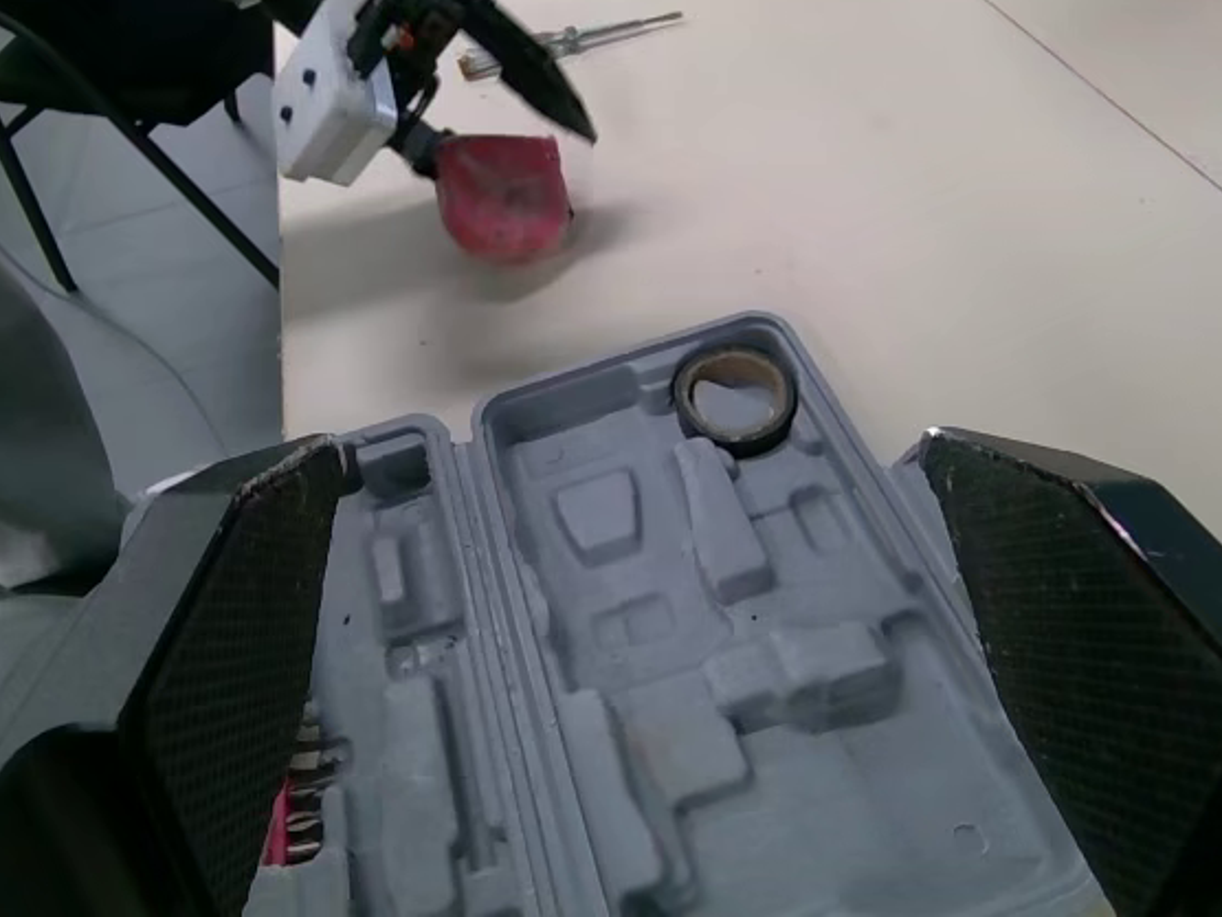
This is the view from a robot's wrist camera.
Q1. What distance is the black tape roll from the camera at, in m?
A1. About 0.317 m

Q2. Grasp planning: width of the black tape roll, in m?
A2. About 0.044 m

